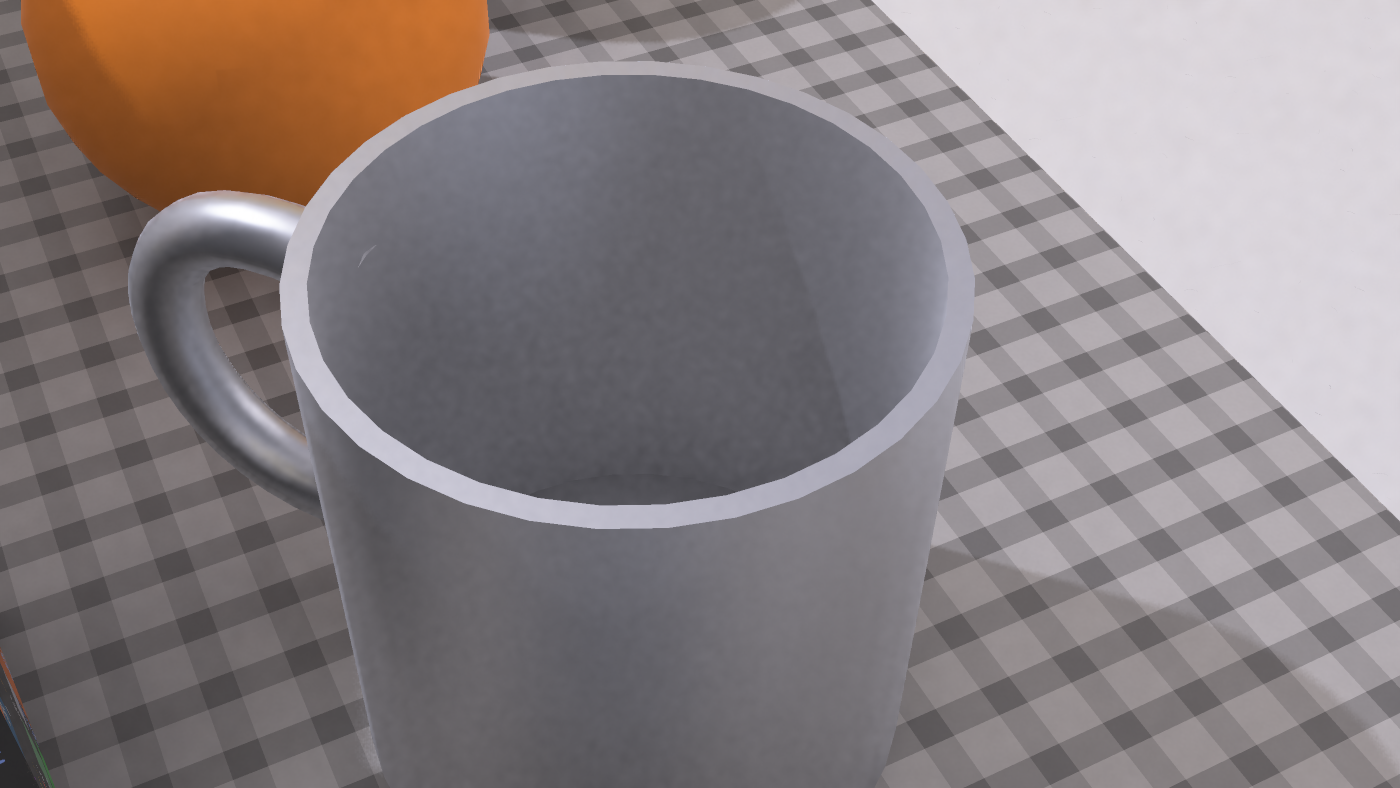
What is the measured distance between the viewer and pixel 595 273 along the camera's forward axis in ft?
0.79

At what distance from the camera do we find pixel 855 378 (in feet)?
0.76

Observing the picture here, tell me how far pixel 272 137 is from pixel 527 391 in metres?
0.06

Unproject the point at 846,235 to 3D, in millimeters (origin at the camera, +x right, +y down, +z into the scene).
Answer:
(19, -21, 219)

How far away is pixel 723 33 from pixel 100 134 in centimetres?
14.0

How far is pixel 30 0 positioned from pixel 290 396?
77 mm

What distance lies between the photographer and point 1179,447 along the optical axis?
28.4 cm

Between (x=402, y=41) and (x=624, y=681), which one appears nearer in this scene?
(x=624, y=681)

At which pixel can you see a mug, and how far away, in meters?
(602, 371), 0.254 meters

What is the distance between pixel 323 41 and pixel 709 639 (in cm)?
13.6

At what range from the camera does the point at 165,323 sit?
0.752ft

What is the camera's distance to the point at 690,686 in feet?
0.61

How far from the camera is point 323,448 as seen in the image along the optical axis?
0.18 m

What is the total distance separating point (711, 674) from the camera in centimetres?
18.4

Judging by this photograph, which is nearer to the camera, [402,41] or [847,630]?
[847,630]

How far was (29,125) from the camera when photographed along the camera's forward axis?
0.34 metres

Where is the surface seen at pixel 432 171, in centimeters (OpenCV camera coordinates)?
(-3.4, -2.8, 21.4)

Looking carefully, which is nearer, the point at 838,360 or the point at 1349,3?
the point at 838,360
